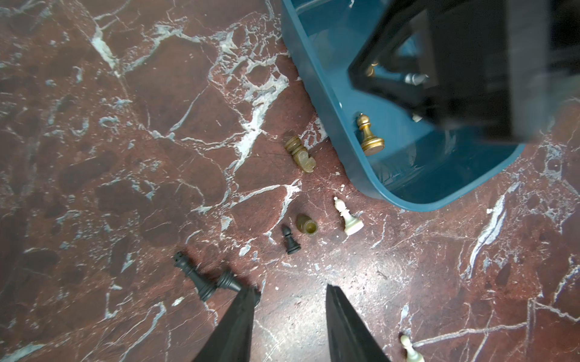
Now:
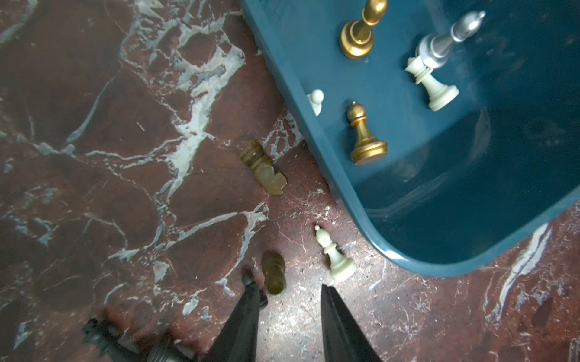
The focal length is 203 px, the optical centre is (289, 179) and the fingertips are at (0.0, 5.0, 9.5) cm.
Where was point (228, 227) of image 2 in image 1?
[274, 195]
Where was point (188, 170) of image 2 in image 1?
[248, 154]
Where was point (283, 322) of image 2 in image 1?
[310, 267]
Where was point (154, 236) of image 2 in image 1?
[222, 197]
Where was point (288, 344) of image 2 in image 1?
[312, 283]
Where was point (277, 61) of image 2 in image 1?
[313, 81]
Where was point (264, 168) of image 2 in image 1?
[301, 153]
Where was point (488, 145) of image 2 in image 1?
[454, 145]
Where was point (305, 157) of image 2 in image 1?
[327, 149]
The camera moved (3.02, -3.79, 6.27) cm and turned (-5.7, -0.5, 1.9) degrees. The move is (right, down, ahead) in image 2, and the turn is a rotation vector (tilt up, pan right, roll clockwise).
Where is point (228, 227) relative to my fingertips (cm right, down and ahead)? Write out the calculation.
Match in image 1: (274, 195)
Lens distortion: small
Corrected for the turn = (274, 195) rotated by (5.7, 0.5, -1.9) degrees = (276, 175)
Disparity in y = 175 - 227 = -52 px
Pixels from centre = 175 - 179 = -4 px
Depth = (focal length · move down - pixels from centre · move ahead) / disparity = (203 · (-3.79) - (-4) · 6.27) / (-52) = (-769.37 - (-25.08)) / (-52) = -744.29 / (-52) = 14.3 cm
Right of the camera ≈ -4.3 cm
Down from the camera ≈ 3.2 cm
Offset = (right, down, depth) - fingertips = (-4.3, 3.2, 14.3) - (0.0, 5.0, 9.5) = (-4.3, -1.8, 4.8) cm
If I closed now, would that point be between the fingertips? no
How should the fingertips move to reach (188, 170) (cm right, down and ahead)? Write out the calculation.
Match in image 1: (248, 154)
Lens distortion: small
Corrected for the turn = (248, 154) rotated by (5.7, 0.5, -1.9) degrees = (248, 135)
Disparity in x = 248 - 188 = 60 px
Pixels from centre = 248 - 289 = -41 px
Depth = (focal length · move right - pixels from centre · move ahead) / disparity = (203 · 3.02 - (-41) · 6.27) / 60 = (613.06 - (-257.07)) / 60 = 870.13 / 60 = 14.5 cm
Right of the camera = (x - centre x) · depth / focal length = (188 - 289) · 14.5 / 203 = -7.2 cm
Down from the camera = (y - centre y) · depth / focal length = (170 - 179) · 14.5 / 203 = -0.6 cm
Offset = (right, down, depth) - fingertips = (-7.2, -0.6, 14.5) - (0.0, 5.0, 9.5) = (-7.2, -5.6, 5.0) cm
If I closed now, would that point be between the fingertips? no
